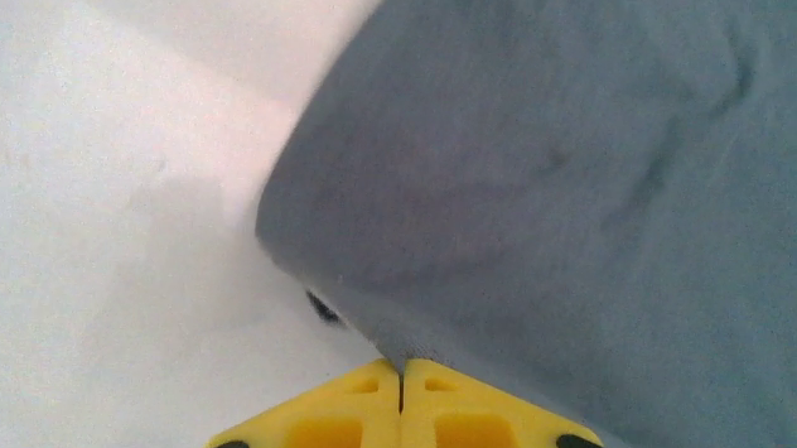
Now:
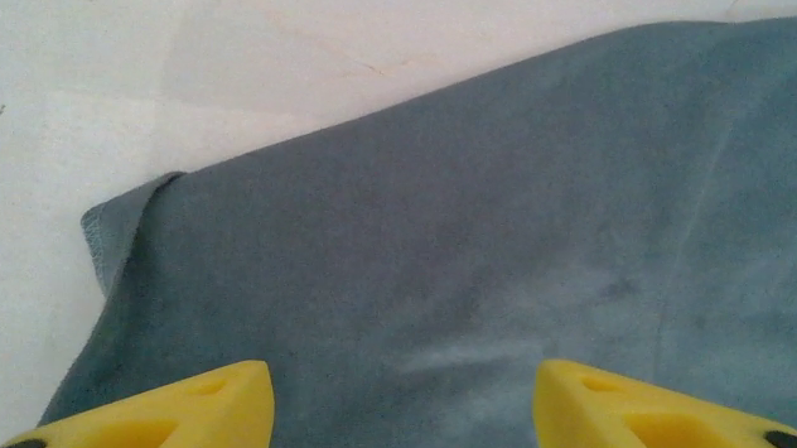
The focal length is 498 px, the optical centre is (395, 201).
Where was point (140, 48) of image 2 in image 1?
[277, 148]
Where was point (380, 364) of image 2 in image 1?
hidden
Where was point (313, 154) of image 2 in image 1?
[372, 269]
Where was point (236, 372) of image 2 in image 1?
on the gripper
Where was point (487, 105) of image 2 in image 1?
[507, 269]
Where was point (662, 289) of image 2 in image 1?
hidden
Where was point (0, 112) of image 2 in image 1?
[160, 167]
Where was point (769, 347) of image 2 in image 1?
out of view
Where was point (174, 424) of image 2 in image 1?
on the gripper
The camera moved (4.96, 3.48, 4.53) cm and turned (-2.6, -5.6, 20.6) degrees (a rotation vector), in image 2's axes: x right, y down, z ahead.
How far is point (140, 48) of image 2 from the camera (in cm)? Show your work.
Match in image 1: (277, 148)
Lens distortion: small
Without the rotation = (277, 148) rotated by (2.6, 5.6, -20.6) degrees = (311, 163)
Disparity in x = 311 - 140 = 171 px
Pixels from centre = 311 - 395 = -84 px
Depth = (focal length * move right - pixels from centre * move ahead) / disparity = (498 * 4.96 - (-84) * 4.53) / 171 = (2470.08 - (-380.52)) / 171 = 2850.6 / 171 = 16.7 cm
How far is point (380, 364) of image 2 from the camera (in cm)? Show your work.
Match in image 1: hidden, so can't triangulate
Depth by eye ≈ 17.7 cm
